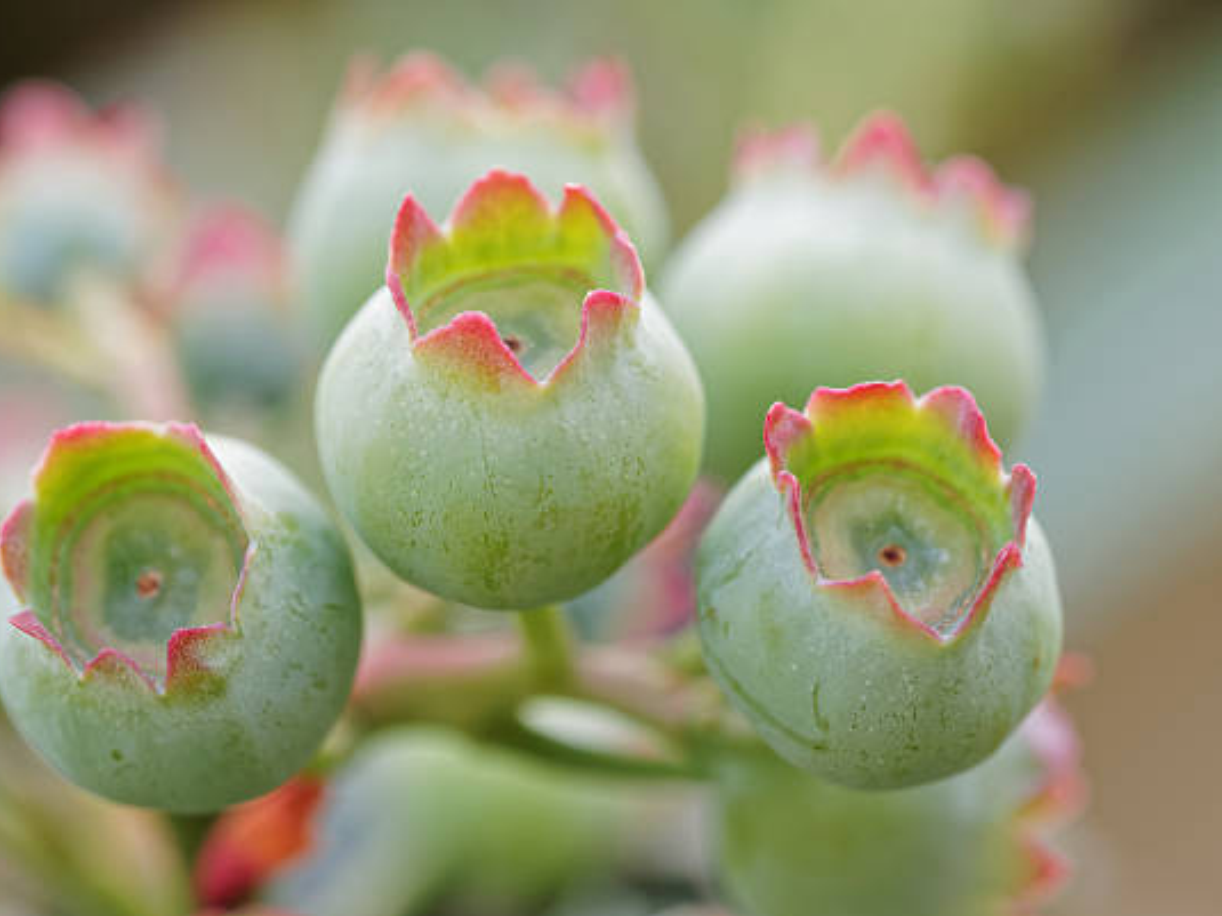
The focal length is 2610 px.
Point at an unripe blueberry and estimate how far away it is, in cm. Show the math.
Position in the image: (508, 400)
Edge pixels: (499, 606), (521, 177)
Apparent size = √((521 - 499)² + (606 - 177)²) = 430 px
Actual size ≈ 1.0 cm
Distance from the camera = focal length · actual size / apparent size = 2610 · 1.0 / 430 = 6.1 cm
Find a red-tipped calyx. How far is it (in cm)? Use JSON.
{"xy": [898, 170], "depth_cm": 7.5}
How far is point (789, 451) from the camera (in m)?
0.061
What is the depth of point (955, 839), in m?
0.072
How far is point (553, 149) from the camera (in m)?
0.075
